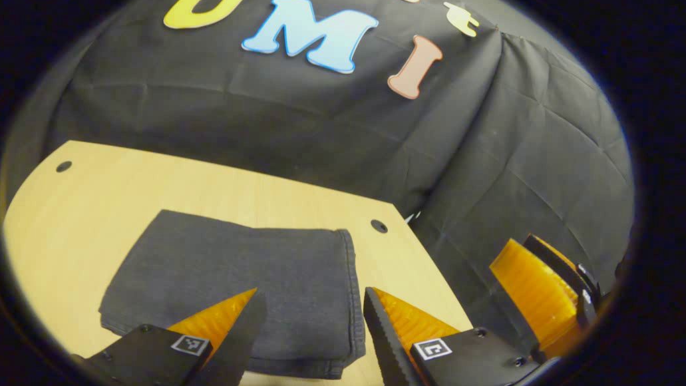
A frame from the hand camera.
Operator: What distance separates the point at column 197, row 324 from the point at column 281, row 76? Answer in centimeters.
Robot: 69.1 cm
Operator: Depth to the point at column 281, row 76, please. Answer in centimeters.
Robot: 54.6 cm
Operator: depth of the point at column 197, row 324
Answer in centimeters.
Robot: 7.6 cm
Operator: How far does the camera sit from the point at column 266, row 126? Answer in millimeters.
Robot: 623 mm
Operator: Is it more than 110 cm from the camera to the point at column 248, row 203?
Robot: no
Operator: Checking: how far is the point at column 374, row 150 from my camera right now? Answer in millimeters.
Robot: 769 mm
